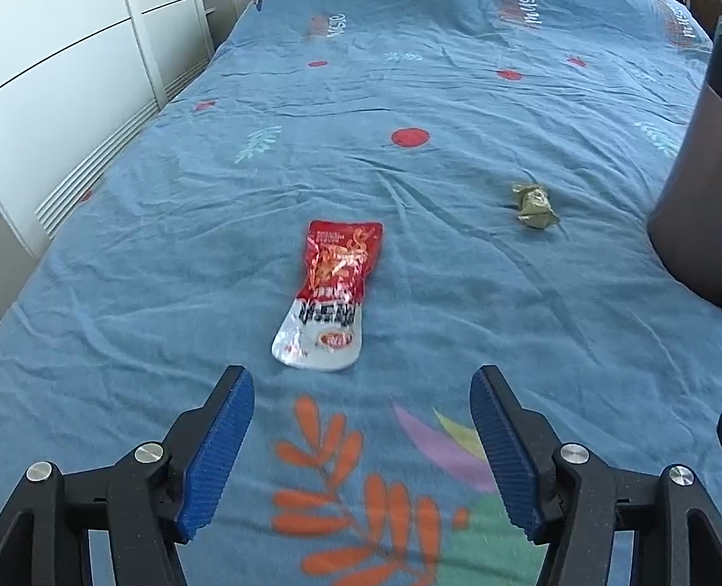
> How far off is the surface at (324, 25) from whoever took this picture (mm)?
Roughly 957 millimeters from the viewpoint.
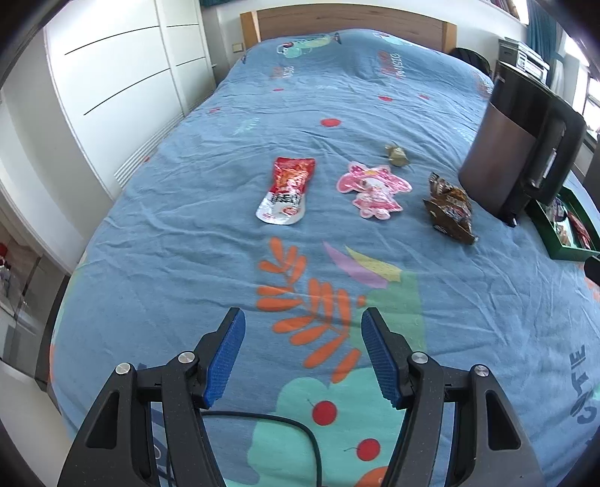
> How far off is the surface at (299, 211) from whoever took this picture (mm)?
Roughly 284 millimeters from the viewpoint.
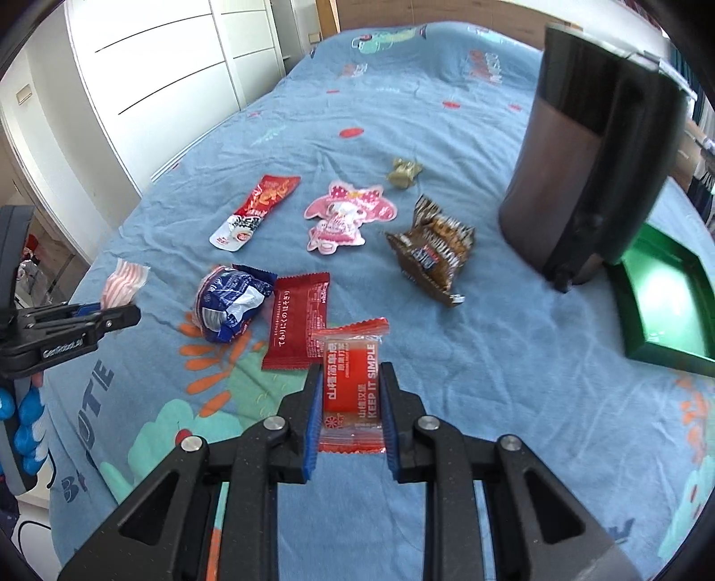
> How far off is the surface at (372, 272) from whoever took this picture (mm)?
Roughly 247 millimeters from the viewpoint.
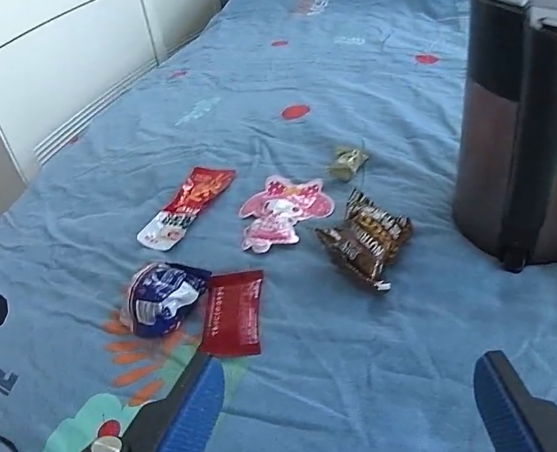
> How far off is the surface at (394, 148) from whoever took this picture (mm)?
Roughly 510 millimeters from the viewpoint.
